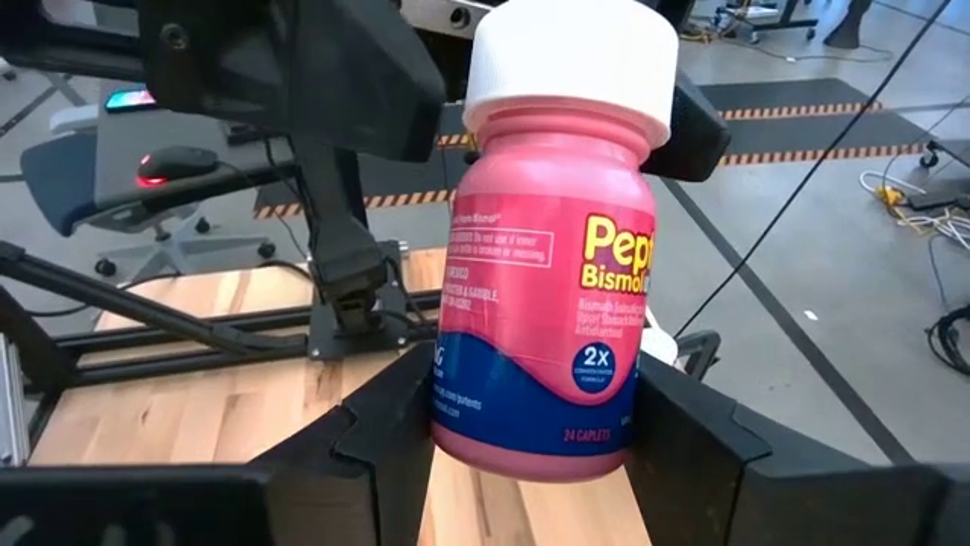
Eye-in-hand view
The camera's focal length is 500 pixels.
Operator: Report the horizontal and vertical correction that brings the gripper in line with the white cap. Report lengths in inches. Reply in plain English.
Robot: Needs 0.3 in to the right and 2.4 in up to point at the white cap.
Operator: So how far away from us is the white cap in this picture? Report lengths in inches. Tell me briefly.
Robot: Somewhere near 3.2 in.
